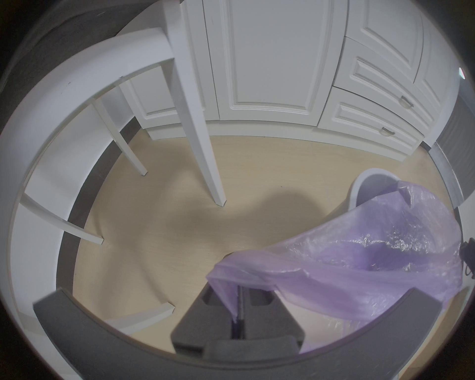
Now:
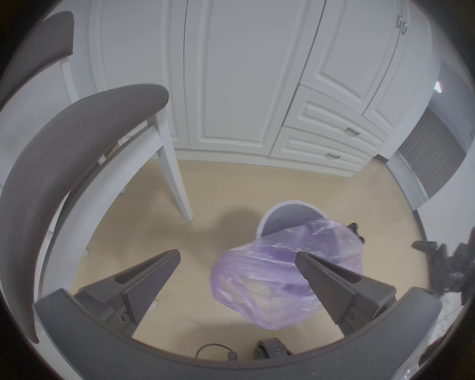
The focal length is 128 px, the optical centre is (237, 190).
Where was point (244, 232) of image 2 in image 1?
[293, 222]
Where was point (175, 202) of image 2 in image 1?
[204, 183]
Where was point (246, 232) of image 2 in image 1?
[295, 221]
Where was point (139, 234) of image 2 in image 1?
[158, 221]
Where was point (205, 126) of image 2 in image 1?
[238, 88]
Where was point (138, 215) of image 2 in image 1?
[158, 198]
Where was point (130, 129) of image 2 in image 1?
moved
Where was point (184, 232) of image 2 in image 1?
[214, 220]
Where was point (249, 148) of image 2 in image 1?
[293, 117]
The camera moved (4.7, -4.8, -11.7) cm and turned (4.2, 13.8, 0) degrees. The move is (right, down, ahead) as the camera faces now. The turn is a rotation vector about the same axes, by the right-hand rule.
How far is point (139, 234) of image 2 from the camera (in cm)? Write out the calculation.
Match in image 1: (158, 221)
Lens distortion: too large to triangulate
Depth by eye: about 40.3 cm
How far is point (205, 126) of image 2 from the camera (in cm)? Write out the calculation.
Match in image 1: (238, 88)
Lens distortion: too large to triangulate
Depth by eye: about 49.6 cm
